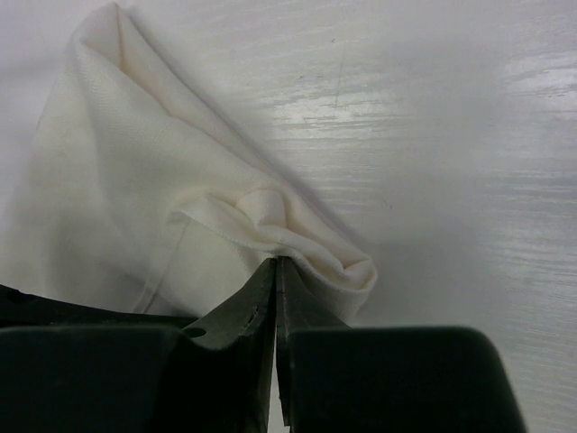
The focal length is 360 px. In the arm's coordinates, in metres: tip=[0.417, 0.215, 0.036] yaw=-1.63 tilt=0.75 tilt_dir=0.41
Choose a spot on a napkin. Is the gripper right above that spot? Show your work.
Napkin: at (117, 163)
Spot straight below the gripper: (283, 260)
Gap right in the image: about -0.078 m
Gap up in the image: about 0.042 m
Image right, in the arm's axes = (cos(yaw), sin(yaw)) = (cos(-1.63), sin(-1.63)) = (-0.059, -0.998)
Image up, in the arm's axes = (-sin(yaw), cos(yaw)) = (0.998, -0.059)
Move = gap right * image right + gap up * image up = -0.078 * (-0.059, -0.998) + 0.042 * (0.998, -0.059) = (0.047, 0.075) m
Goal = tip + move = (0.417, 0.215) + (0.047, 0.075) = (0.464, 0.290) m
Length of the move = sqrt(0.047^2 + 0.075^2) = 0.089 m
Lined up (within 0.02 m)? 0.089 >= 0.02, so no
